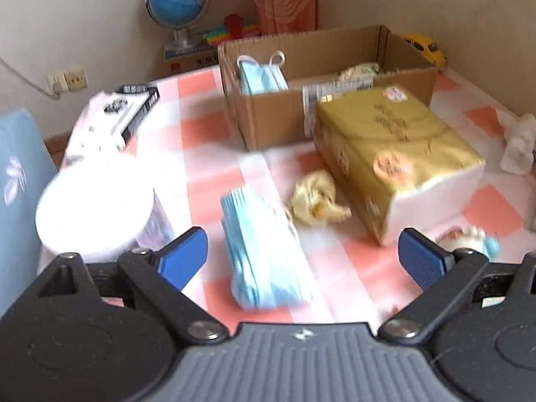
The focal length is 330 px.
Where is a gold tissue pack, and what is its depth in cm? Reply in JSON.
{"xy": [405, 170], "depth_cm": 22.7}
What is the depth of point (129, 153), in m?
0.35
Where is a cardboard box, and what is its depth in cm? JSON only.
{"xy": [271, 120], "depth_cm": 31.4}
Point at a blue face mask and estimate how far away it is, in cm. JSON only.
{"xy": [273, 275], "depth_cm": 20.1}
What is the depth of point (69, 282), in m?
0.07
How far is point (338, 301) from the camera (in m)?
0.21
